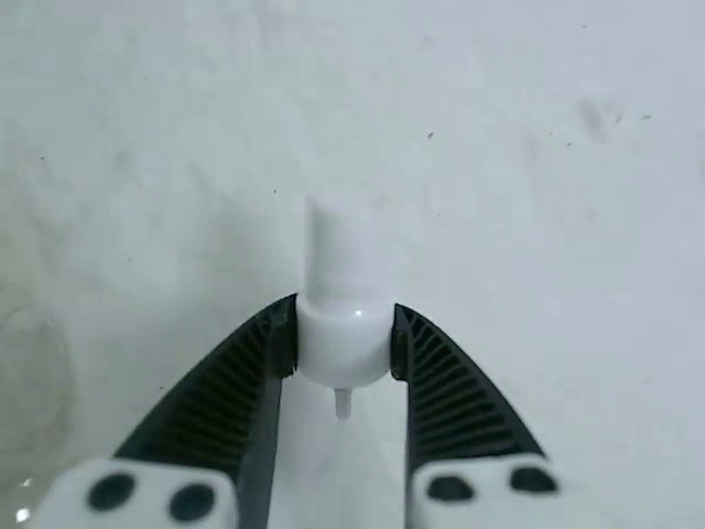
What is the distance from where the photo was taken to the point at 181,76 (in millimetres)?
222

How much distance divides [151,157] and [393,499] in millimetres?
176

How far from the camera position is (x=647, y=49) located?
25.2cm

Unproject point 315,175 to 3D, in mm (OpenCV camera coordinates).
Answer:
(-22, -40, 222)

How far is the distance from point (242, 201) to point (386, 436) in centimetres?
11.7

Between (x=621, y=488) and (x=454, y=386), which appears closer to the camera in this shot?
(x=454, y=386)

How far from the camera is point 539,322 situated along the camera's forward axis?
0.701ft

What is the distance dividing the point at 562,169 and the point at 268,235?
0.451 feet

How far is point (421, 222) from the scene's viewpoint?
0.721 ft

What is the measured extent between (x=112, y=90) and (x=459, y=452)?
21.2 cm

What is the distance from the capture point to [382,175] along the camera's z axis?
225mm

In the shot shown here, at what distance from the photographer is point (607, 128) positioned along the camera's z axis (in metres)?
0.240

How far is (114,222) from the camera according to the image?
21.1 centimetres

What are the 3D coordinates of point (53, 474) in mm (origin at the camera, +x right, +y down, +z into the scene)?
(-111, 75, 178)

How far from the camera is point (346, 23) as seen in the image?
235mm

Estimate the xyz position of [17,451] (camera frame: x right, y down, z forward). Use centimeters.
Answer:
(-12.3, 6.6, 17.5)

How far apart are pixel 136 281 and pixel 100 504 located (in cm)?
14.9

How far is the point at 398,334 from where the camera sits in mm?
126

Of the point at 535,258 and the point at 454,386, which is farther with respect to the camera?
the point at 535,258

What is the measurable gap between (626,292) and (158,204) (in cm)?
20.9

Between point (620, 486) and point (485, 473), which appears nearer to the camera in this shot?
point (485, 473)
